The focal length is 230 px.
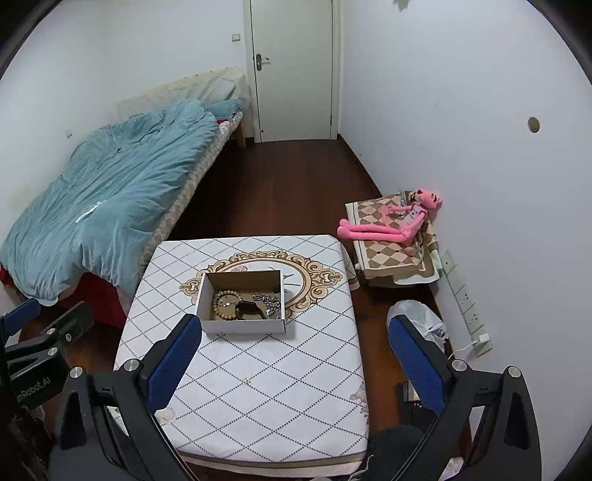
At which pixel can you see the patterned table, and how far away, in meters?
(259, 389), 0.377 meters

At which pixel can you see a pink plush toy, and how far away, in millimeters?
(409, 233), 807 millimeters

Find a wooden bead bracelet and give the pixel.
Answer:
(222, 304)

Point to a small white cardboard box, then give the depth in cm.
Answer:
(242, 326), 42.2 cm

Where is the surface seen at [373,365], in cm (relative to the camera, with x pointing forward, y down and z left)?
(79.2, 45.4, -31.4)

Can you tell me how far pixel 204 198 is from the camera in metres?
1.610

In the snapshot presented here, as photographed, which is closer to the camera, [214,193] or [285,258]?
[285,258]

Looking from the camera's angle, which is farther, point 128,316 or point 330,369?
point 128,316

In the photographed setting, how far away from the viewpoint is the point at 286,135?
2.319 m

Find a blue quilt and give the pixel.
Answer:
(100, 200)

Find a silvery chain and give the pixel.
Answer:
(268, 302)

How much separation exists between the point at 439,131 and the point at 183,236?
4.916 ft

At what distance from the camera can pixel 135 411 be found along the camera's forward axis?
4.3 cm

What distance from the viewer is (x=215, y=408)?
0.344m

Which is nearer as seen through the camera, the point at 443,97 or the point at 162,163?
the point at 443,97

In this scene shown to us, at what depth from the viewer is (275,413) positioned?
343mm

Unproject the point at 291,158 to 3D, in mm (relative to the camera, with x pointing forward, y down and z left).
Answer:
(2032, -882, 25)

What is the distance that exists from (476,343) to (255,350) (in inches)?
26.80

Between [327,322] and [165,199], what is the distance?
0.696 m

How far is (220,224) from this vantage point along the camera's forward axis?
140.2 cm

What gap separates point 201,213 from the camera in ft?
4.885

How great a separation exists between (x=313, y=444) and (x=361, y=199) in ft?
4.986

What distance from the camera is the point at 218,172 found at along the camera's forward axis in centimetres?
189.8
